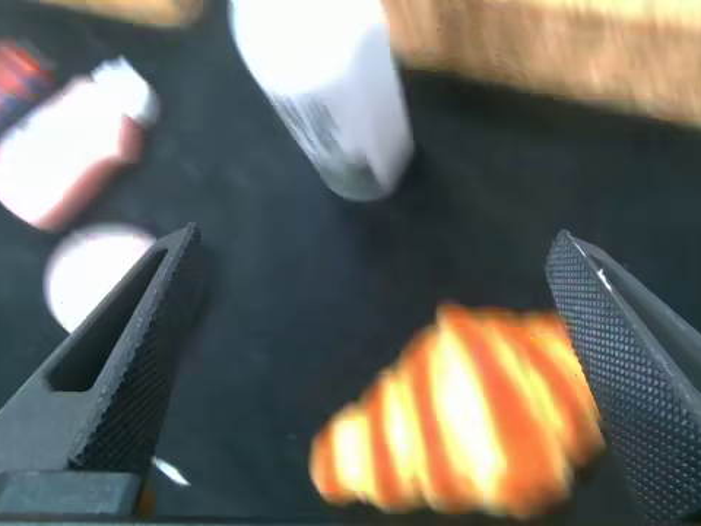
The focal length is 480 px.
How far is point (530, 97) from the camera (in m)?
0.255
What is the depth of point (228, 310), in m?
0.271
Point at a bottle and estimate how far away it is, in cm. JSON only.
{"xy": [311, 43], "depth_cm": 16.8}
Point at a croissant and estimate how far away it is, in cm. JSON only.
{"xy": [465, 437], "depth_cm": 18.2}
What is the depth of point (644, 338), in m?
0.086
